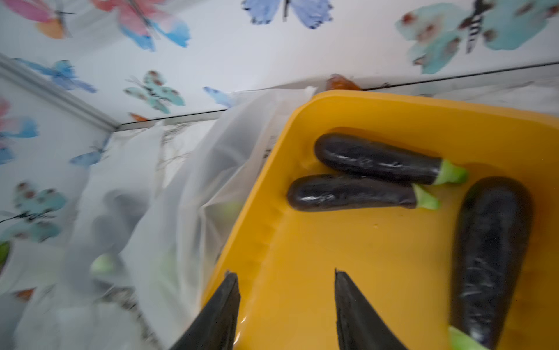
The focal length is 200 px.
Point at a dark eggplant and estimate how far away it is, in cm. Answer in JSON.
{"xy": [325, 192], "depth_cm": 21.9}
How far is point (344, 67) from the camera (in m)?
0.283
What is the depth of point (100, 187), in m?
0.447
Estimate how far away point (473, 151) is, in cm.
18.8
